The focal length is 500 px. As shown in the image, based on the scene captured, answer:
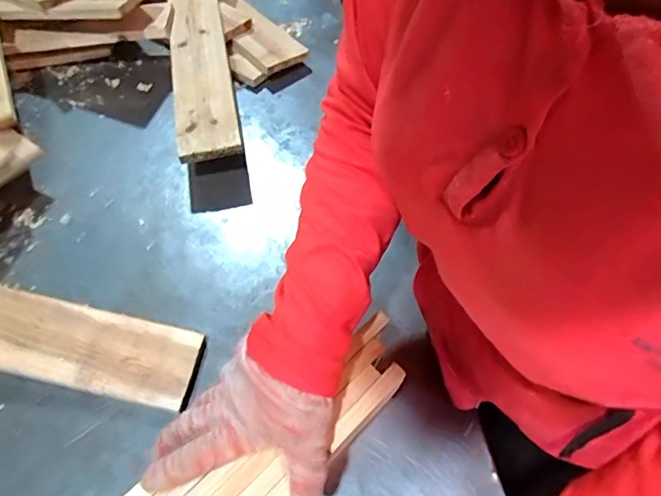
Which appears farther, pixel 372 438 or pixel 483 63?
pixel 372 438

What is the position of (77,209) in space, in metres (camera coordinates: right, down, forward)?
(-0.319, -0.049, 0.622)

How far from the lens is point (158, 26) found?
71.4 centimetres

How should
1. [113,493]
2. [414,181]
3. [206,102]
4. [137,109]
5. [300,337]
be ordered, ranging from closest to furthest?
[414,181] → [300,337] → [113,493] → [206,102] → [137,109]

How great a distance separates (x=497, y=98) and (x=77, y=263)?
1.716 ft

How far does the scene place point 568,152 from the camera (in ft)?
0.625

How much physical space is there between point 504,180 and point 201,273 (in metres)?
0.422

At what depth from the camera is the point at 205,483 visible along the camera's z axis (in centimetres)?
38.4

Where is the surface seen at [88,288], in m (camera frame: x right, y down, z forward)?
(-0.271, 0.045, 0.556)

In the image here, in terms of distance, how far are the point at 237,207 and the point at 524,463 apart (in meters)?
0.436

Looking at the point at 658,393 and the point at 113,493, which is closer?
the point at 658,393

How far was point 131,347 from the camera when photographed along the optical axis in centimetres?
50.6

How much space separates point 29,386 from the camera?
503mm

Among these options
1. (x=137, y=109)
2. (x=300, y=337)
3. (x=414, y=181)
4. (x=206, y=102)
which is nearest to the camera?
(x=414, y=181)

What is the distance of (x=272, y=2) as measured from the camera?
868mm

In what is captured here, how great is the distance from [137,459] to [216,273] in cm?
20.1

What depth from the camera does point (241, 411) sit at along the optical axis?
1.210 ft

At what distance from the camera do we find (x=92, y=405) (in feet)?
1.632

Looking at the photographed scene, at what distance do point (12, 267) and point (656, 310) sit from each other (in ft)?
2.070

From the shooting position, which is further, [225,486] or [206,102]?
[206,102]

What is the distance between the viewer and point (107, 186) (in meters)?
0.642

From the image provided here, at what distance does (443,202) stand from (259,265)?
35.6 cm

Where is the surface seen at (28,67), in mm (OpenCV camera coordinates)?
(-470, -282, 756)
